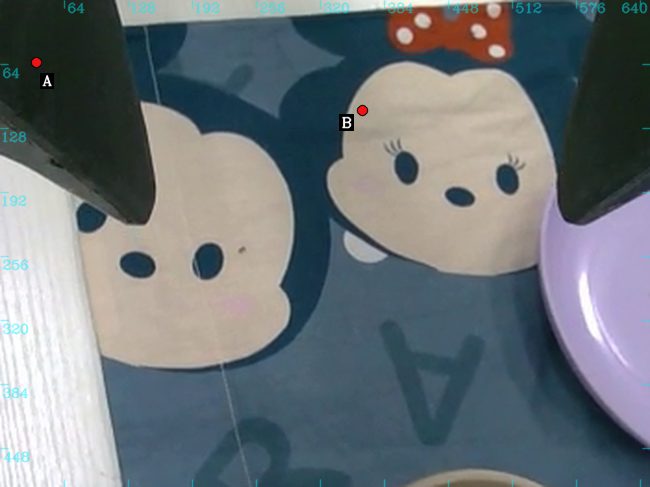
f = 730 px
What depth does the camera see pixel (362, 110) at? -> Estimated at 39.7 cm.
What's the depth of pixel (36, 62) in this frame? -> Roughly 9.7 cm from the viewpoint.
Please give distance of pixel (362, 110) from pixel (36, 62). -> Approximately 30.9 cm.
